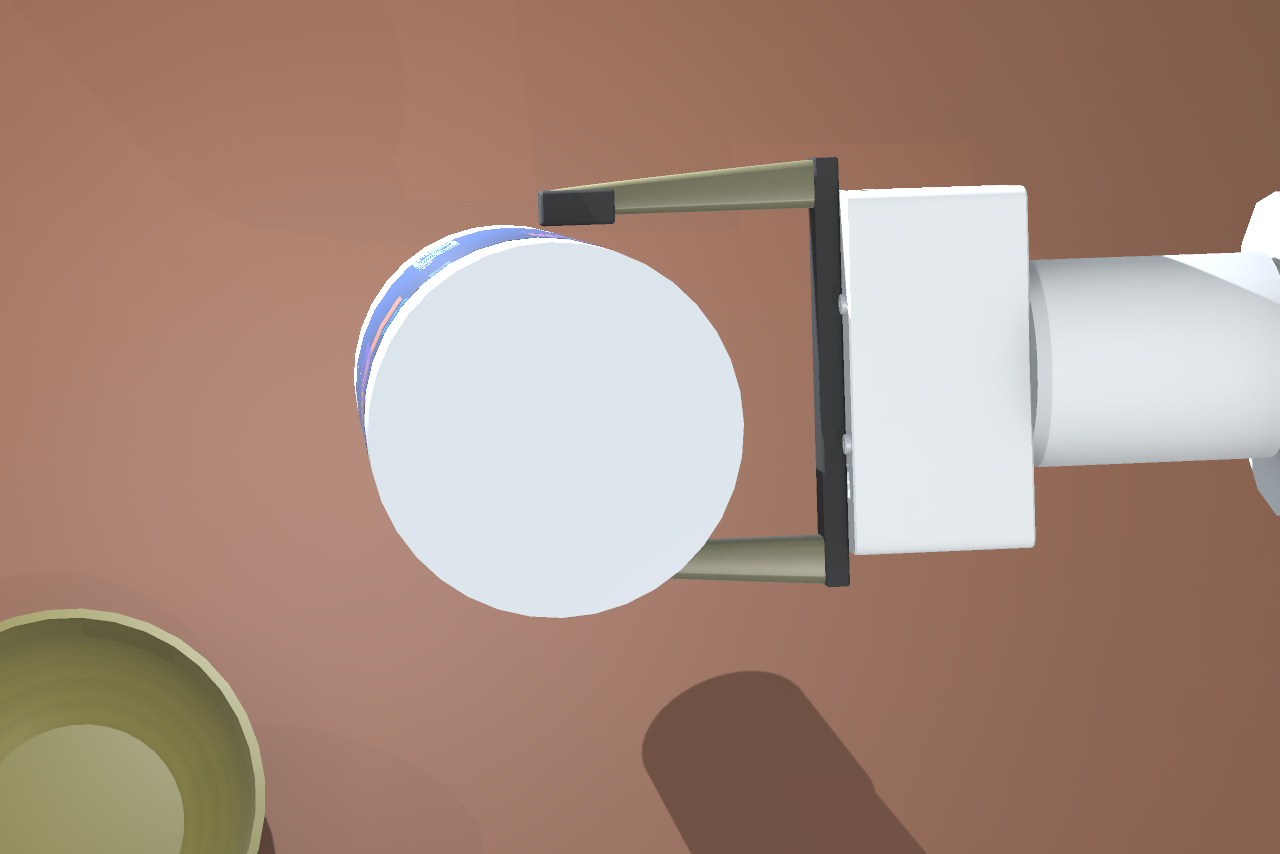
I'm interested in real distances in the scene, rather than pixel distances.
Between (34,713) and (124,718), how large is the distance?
1.13 inches

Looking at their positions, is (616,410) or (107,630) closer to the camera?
(616,410)

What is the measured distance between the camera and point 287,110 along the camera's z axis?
3.973 ft

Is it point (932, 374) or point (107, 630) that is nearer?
point (932, 374)

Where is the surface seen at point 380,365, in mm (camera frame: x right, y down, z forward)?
(-52, -12, 712)

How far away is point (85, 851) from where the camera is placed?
1.123m

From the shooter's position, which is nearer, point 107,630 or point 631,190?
point 631,190

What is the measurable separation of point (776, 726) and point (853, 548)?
28.0 centimetres

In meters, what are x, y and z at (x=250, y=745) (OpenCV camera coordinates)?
(-0.121, 0.099, 1.102)

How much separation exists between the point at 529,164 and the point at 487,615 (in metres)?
0.159

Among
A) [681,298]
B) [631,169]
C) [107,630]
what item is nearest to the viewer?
[681,298]

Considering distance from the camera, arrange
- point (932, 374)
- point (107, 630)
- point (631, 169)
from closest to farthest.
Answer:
point (932, 374), point (107, 630), point (631, 169)

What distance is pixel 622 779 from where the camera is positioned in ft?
3.712

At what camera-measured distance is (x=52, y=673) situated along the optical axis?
1131 mm

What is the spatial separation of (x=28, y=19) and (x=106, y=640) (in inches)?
9.25

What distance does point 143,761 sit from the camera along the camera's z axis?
1133 mm

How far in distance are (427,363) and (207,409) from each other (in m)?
0.474

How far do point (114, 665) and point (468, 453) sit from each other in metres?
0.440

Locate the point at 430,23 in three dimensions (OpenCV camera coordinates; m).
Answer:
(-0.072, -0.138, 1.221)

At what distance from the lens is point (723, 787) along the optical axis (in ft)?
3.706

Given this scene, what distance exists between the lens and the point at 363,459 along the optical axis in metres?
1.169

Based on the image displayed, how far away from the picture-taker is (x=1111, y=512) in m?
1.157

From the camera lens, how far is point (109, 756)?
1133 mm
